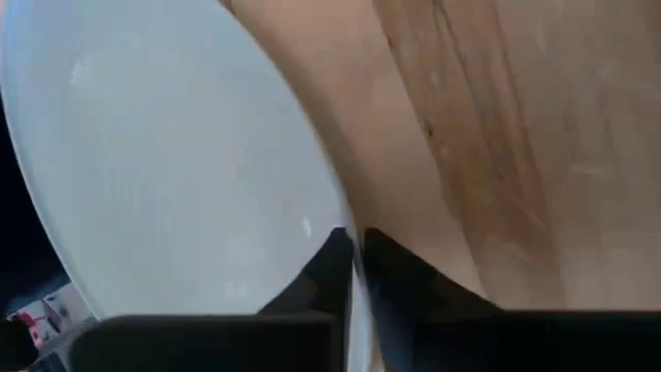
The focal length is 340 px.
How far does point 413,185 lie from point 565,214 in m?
0.041

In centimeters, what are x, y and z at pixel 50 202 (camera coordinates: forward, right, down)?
(20.6, -17.4, 0.8)

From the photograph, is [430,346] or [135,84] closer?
[430,346]

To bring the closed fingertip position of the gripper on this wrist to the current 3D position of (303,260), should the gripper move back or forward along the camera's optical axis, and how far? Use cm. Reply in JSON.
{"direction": "forward", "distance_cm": 2.5}

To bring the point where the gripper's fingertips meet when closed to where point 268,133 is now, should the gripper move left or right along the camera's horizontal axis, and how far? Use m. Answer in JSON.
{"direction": "left", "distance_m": 0.034}

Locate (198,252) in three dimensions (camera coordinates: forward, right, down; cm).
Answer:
(16.4, -6.5, 3.1)

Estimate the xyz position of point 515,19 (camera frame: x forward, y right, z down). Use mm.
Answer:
(79, 43, -40)

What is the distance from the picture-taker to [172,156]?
0.498 ft

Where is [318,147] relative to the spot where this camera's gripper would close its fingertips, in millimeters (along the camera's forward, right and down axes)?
(9, -15, -33)

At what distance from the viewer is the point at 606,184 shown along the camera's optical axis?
0.260ft

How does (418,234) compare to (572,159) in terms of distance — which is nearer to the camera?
(572,159)

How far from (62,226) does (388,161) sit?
216mm

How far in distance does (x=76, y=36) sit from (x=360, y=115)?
14.2 centimetres

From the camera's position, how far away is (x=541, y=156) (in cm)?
8.5

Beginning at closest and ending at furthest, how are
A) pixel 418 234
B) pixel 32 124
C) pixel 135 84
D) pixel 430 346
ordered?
pixel 430 346
pixel 418 234
pixel 135 84
pixel 32 124

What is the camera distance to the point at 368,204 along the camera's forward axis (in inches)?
4.58

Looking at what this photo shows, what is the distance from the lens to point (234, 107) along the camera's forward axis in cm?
12.8

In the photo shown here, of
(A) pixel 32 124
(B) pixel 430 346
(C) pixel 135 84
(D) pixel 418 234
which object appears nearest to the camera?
(B) pixel 430 346

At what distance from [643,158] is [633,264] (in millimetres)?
26

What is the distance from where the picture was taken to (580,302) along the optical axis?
9.0cm

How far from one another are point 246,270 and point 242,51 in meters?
0.091

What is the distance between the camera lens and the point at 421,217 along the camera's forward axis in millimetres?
108

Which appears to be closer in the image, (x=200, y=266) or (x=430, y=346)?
(x=430, y=346)

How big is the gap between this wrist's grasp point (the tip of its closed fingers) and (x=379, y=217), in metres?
0.012

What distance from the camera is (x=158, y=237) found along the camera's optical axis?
0.175m

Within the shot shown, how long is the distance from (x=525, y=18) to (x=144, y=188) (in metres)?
0.171

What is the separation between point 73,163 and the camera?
0.189 meters
